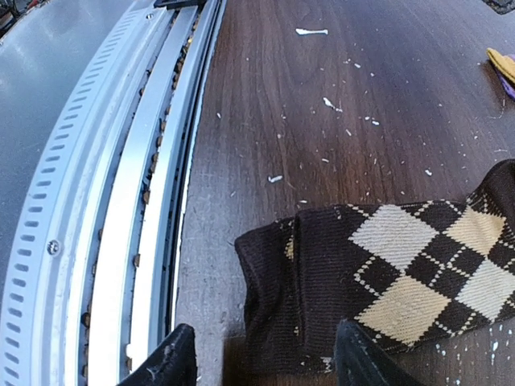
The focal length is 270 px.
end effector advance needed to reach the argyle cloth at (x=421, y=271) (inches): 1.3
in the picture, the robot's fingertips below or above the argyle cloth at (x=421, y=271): below
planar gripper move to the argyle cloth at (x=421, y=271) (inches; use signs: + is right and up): 3.2, 0.0
